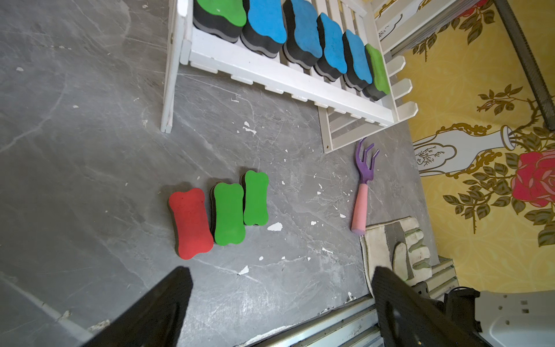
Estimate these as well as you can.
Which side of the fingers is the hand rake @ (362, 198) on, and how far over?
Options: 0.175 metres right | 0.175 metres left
0.175 metres right
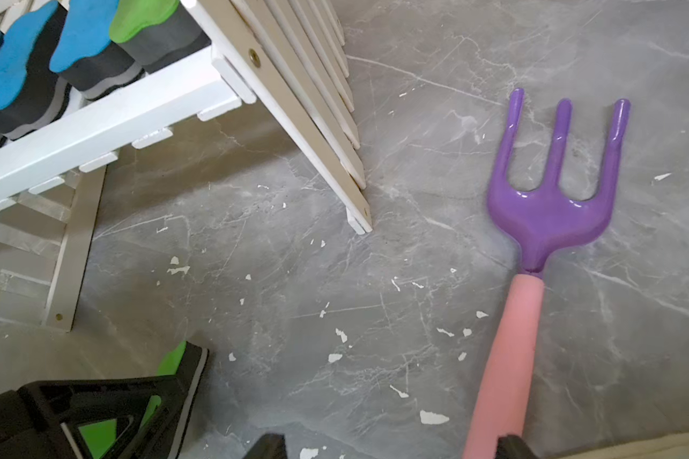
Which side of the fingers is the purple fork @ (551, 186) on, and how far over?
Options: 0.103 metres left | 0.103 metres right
0.103 metres right
